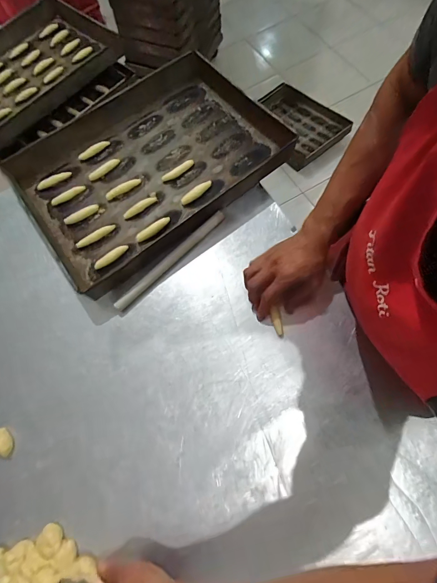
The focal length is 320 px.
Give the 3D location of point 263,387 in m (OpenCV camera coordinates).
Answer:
(0.074, 0.157, 0.538)

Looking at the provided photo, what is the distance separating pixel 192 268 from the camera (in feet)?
1.999

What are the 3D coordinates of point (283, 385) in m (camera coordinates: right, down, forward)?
(0.107, 0.155, 0.538)

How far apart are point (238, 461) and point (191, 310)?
25.4cm

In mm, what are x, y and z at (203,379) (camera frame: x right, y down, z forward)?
(-25, 146, 541)

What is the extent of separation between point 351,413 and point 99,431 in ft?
1.336

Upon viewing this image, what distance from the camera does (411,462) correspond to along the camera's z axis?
0.489 meters

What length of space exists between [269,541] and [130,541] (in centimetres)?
19.7

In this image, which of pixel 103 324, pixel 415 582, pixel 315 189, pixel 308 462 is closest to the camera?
pixel 415 582

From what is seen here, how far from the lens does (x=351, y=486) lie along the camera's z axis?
48.9 cm

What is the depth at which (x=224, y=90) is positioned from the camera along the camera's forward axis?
713mm

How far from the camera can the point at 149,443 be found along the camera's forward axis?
1.711ft

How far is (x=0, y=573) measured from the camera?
462 mm

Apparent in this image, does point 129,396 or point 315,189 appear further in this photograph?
point 315,189

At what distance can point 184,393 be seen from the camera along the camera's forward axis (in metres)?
0.540

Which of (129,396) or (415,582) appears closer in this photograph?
(415,582)

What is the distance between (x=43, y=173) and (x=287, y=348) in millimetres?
651

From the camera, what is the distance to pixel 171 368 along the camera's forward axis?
0.555 m

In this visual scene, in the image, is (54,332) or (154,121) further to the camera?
(154,121)

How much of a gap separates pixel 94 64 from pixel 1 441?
0.983m

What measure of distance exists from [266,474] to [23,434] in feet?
1.308

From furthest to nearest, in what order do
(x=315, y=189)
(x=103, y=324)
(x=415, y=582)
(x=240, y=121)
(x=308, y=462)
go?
(x=315, y=189) > (x=240, y=121) > (x=103, y=324) > (x=308, y=462) > (x=415, y=582)

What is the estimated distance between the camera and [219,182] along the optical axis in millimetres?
664
